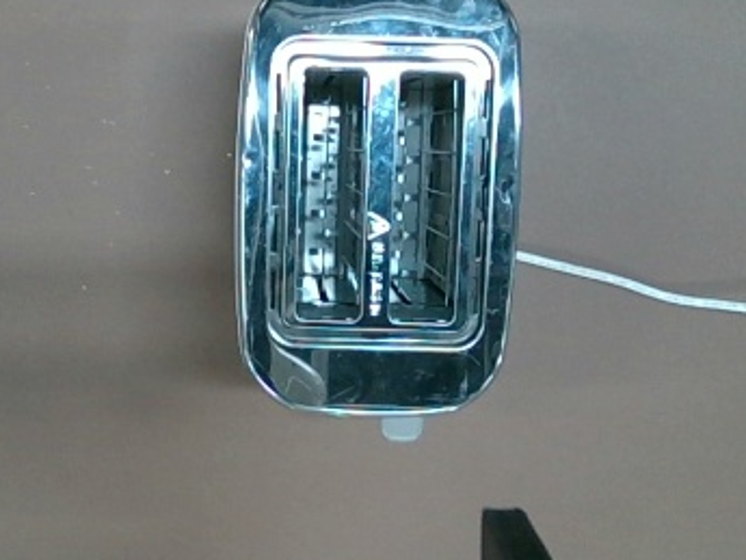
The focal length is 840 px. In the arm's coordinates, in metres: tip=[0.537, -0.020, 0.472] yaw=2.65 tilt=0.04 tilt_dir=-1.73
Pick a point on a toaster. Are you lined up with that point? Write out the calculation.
Toaster: at (385, 219)
Going straight down, the gripper lands at: (273, 285)
Error right in the image ~ 0.065 m
Error up in the image ~ 0.035 m
Image right, in the arm's axes = (cos(yaw), sin(yaw)) = (cos(2.65), sin(2.65)) = (-0.882, 0.472)
Image up, in the arm's axes = (-sin(yaw), cos(yaw)) = (-0.472, -0.882)
Move = error right * image right + error up * image up = 0.065 * (-0.882, 0.472) + 0.035 * (-0.472, -0.882) = (-0.074, 0.000) m
Target = tip + move = (0.537, -0.020) + (-0.074, 0.000) = (0.463, -0.020) m
Distance to move = sqrt((-0.074)**2 + 0.000**2) = 0.074 m
Lined up (within 0.02 m)? 0.074 >= 0.02, so no
